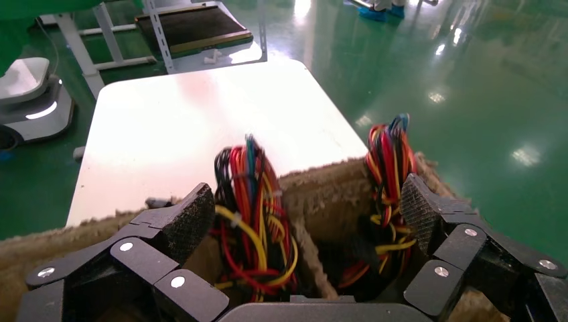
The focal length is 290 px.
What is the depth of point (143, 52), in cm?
236.3
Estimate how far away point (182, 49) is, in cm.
149.1
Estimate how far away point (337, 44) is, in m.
2.623
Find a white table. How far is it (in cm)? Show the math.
Position in the image: (200, 121)
Edges: (84, 155), (330, 99)
Size in the image = √((330 − 84)² + (155 − 99)²) = 252 px
Physical size ≈ 59.6 cm
Depth = focal length × physical size / size in the image = 290 × 59.6 / 252 = 68.6 cm
